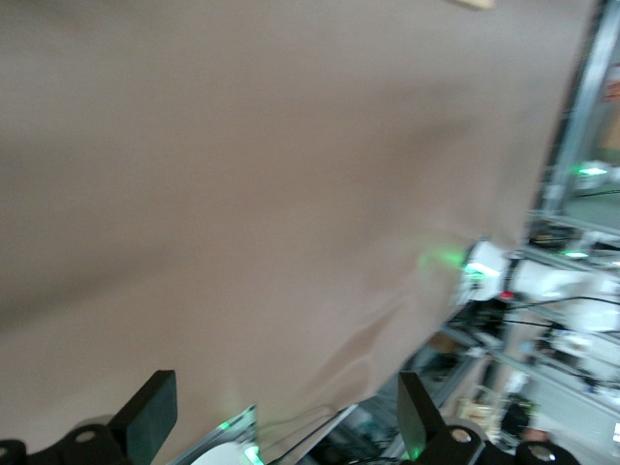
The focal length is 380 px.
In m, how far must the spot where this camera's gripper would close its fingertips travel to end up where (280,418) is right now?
0.595

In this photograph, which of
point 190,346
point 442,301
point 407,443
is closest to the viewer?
point 407,443

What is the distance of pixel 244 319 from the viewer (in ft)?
1.752

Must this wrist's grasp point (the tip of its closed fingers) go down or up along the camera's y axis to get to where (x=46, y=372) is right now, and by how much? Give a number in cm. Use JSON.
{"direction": "down", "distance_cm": 6.7}

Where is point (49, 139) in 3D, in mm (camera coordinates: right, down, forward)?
(-210, -77, 297)

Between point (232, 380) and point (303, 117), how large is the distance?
389 mm

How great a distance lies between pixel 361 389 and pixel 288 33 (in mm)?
808

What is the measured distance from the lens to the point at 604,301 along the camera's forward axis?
1106 millimetres

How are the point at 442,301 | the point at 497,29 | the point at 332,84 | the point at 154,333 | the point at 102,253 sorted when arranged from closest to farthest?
1. the point at 102,253
2. the point at 154,333
3. the point at 332,84
4. the point at 497,29
5. the point at 442,301

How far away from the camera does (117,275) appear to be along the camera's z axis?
14.74 inches

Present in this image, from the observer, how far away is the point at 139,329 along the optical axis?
41.3 cm

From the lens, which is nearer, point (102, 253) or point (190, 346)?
point (102, 253)

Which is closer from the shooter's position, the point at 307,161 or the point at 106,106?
the point at 106,106

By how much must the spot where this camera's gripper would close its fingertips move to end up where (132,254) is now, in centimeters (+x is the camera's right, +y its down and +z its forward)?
(-17.3, -4.4, 21.4)

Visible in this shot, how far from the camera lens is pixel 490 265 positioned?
1.165 metres

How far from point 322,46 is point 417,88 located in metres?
0.266

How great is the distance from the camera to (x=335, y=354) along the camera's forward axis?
0.771m

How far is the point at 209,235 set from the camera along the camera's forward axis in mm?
443

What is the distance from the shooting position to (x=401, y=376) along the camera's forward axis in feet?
0.478

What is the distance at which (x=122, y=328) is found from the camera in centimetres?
39.7

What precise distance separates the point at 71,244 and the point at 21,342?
0.315 feet

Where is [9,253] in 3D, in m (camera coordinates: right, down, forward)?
(-0.246, 0.013, 0.301)

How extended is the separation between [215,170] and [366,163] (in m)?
0.296

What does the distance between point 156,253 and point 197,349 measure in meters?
0.155

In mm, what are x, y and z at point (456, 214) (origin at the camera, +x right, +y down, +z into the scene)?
(396, -61, 1032)

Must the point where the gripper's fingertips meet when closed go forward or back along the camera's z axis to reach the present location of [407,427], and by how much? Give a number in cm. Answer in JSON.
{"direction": "back", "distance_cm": 3.0}

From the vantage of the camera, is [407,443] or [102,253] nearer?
[407,443]
